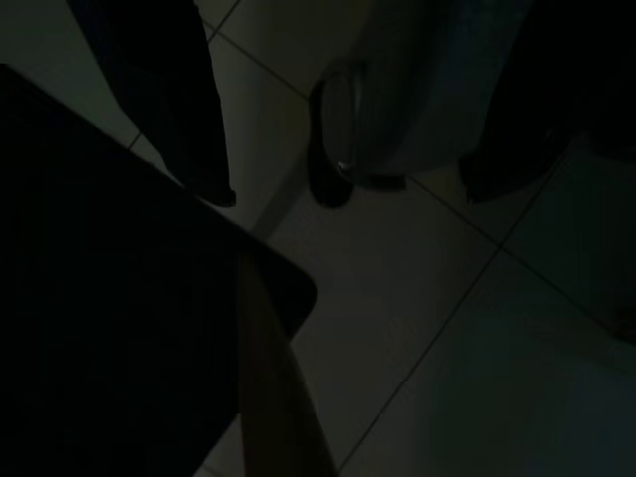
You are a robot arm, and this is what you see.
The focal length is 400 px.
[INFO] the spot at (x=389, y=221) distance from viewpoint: 0.64 metres
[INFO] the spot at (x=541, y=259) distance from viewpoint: 0.67 metres
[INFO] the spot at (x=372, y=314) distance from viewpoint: 0.65 metres
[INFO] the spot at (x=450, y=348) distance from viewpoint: 0.67 metres
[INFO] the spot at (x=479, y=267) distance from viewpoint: 0.66 metres
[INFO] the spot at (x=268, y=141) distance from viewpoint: 0.62 metres
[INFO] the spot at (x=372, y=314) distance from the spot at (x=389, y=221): 0.16 metres
